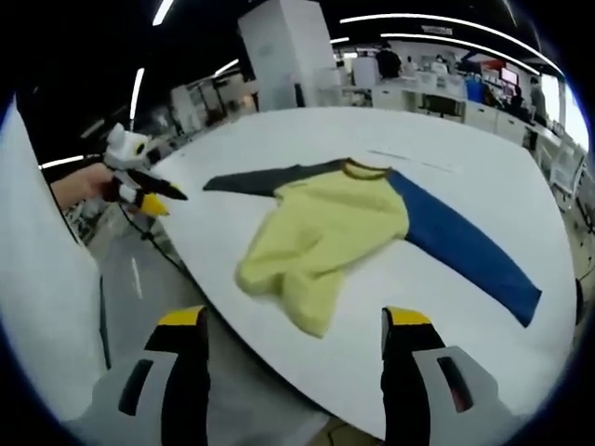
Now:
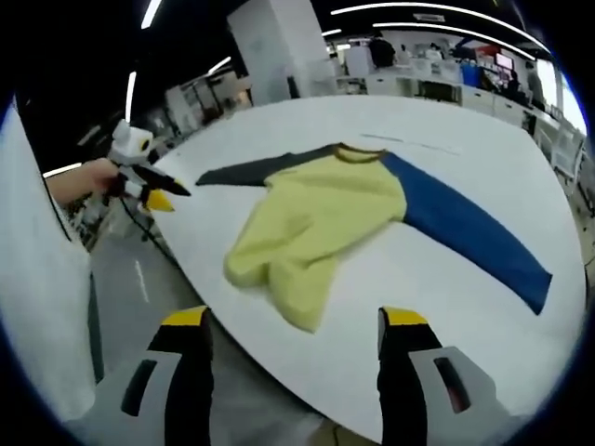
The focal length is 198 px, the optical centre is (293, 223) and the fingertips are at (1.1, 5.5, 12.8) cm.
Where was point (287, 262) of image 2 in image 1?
[301, 274]
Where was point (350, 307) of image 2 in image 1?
[354, 316]
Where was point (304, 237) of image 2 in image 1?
[315, 250]
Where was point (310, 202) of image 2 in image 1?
[320, 216]
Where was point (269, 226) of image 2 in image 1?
[280, 237]
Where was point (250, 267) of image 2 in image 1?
[263, 276]
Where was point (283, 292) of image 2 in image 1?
[296, 301]
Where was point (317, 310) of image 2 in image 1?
[324, 318]
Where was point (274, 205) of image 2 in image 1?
[286, 217]
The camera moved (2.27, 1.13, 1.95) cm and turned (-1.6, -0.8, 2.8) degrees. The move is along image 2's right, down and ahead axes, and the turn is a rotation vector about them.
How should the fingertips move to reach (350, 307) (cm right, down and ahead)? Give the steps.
In image 1: (354, 316)
Lens distortion: too large to triangulate
Depth by eye ~ 21.1 cm
Right of the camera ~ 6.6 cm
Down from the camera ~ 9.8 cm
Offset = (right, down, depth) - fingertips = (6.6, 9.8, 21.1) - (1.1, 5.5, 12.8) = (5.5, 4.3, 8.3) cm
Between the fingers? no
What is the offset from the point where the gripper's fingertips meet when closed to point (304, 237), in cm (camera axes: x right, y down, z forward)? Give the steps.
In image 1: (315, 250)
Lens distortion: small
With the camera's turn undone = (315, 250) rotated by (1.6, 0.8, -2.8) degrees = (319, 243)
Disparity in x = 319 - 304 = 15 px
Pixels from centre = 319 - 293 = 26 px
Depth = (focal length * move right - pixels from centre * move ahead) / disparity = (198 * 2.27 - 26 * 1.95) / 15 = (449.46 - 50.7) / 15 = 398.76 / 15 = 26.6 cm
Right of the camera = (x - centre x) * depth / focal length = (304 - 293) * 26.6 / 198 = 1.5 cm
Down from the camera = (y - centre y) * depth / focal length = (237 - 223) * 26.6 / 198 = 1.9 cm
Offset = (right, down, depth) - fingertips = (1.5, 1.9, 26.6) - (1.1, 5.5, 12.8) = (0.4, -3.6, 13.8) cm
Between the fingers? no
